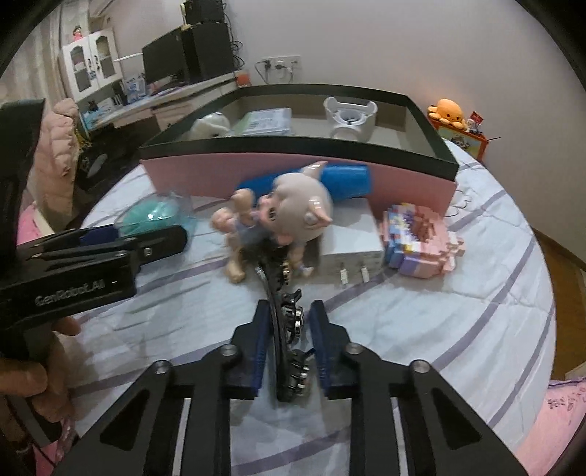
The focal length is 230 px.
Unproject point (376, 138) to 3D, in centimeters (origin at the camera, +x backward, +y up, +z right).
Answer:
(-25.2, 14.6, 11.4)

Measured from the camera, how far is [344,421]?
0.082 m

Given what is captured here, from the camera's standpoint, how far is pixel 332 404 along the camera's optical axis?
0.088 meters

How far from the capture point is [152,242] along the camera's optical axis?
0.357ft

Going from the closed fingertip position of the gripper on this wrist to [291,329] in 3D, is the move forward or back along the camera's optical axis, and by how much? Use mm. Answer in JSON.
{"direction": "back", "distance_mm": 24}

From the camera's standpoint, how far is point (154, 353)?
0.108 metres

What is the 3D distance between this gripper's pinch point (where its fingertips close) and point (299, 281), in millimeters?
19

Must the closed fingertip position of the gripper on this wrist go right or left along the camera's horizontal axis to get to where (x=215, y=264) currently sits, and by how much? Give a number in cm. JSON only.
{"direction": "left", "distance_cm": 5.1}

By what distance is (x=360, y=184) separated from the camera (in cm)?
12.8

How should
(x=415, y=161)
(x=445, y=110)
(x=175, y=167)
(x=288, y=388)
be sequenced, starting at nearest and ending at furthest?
(x=288, y=388) → (x=415, y=161) → (x=175, y=167) → (x=445, y=110)

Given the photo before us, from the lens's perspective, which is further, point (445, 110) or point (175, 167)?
point (445, 110)

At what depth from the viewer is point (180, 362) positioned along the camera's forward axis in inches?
4.12

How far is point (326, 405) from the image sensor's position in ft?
0.291

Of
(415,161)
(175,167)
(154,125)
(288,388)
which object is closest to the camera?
(288,388)

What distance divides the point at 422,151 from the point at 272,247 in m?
0.182

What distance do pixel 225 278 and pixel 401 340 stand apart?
11.1 centimetres

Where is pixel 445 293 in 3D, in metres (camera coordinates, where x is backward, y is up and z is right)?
(-0.116, -0.027, 0.099)

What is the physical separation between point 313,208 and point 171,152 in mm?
147

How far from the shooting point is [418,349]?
0.323 ft

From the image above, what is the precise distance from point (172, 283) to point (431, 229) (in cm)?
17.6

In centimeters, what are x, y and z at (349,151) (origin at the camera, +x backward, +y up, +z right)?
(-13.1, 6.3, 3.9)

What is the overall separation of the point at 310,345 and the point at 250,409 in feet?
0.149

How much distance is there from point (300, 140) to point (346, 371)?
0.434ft

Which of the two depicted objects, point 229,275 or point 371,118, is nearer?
point 229,275

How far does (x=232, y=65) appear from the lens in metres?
0.980

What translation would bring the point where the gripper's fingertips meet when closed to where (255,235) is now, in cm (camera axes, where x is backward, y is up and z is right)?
(0.0, 4.5, -2.0)
